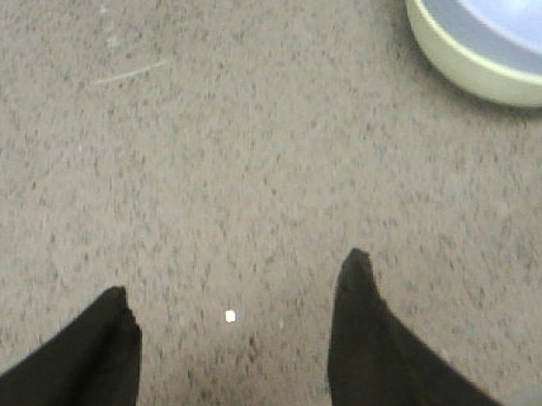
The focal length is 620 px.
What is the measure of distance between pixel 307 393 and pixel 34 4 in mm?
270

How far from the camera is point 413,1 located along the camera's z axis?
30.8cm

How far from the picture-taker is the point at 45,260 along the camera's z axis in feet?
0.992

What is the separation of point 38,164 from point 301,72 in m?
0.152

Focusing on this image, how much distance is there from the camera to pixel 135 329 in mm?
115

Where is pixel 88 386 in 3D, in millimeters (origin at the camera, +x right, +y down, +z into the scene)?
(-26, 26, 88)

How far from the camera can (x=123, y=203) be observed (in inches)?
12.45

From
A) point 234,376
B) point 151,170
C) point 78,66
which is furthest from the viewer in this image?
point 78,66

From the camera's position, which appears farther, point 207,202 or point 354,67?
point 354,67

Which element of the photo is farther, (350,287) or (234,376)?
(234,376)

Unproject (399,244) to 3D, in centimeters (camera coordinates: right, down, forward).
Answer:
(6.4, 2.0, 31.3)

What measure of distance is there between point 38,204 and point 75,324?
0.760 ft

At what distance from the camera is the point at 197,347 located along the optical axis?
28.8 centimetres

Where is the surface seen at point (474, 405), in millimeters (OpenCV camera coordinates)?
(26, 26, 82)

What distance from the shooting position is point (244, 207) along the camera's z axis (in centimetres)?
31.8

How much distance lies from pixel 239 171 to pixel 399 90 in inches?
4.03

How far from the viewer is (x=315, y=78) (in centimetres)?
35.1

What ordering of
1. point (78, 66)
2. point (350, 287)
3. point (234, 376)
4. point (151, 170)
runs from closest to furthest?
point (350, 287) < point (234, 376) < point (151, 170) < point (78, 66)

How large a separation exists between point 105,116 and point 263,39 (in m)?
0.101

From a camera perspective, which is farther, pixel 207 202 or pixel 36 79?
pixel 36 79

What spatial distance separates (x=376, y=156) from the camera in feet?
1.090

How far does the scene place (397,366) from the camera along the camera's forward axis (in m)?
0.094

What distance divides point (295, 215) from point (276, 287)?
0.039 m
